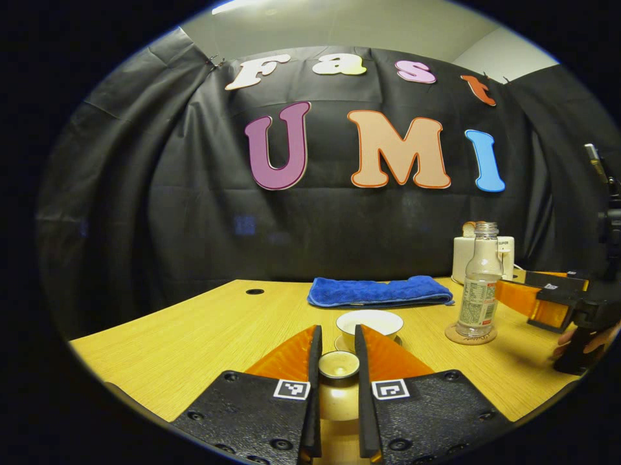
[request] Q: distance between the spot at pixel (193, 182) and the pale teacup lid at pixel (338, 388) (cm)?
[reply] They're about 78.9 centimetres apart.
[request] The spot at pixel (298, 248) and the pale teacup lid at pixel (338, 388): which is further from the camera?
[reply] The spot at pixel (298, 248) is further away.
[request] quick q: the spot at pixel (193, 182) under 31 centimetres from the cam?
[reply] nope
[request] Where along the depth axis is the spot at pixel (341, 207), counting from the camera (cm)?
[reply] Close to 63.6 centimetres.
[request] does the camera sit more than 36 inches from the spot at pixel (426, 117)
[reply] nope
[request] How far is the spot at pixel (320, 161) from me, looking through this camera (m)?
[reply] The spot at pixel (320, 161) sits about 0.633 metres away.
